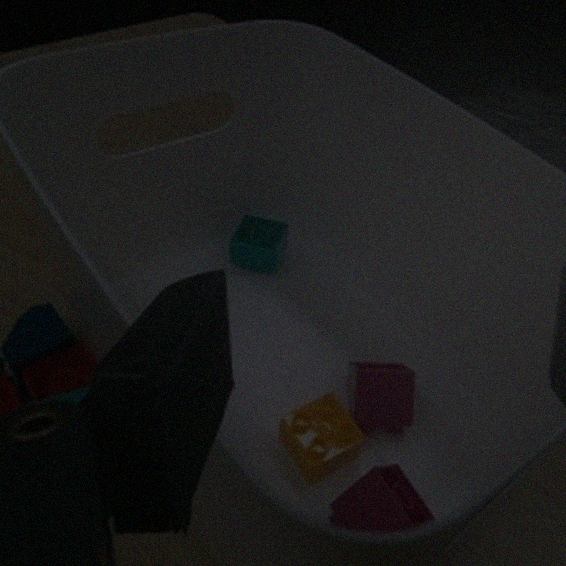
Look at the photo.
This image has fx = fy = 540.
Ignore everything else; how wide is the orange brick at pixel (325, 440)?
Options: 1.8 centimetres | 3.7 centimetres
3.7 centimetres
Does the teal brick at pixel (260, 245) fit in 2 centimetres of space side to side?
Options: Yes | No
No
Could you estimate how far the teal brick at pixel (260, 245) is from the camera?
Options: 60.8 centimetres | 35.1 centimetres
35.1 centimetres
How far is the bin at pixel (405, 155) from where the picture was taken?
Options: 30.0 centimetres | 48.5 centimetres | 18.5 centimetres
30.0 centimetres
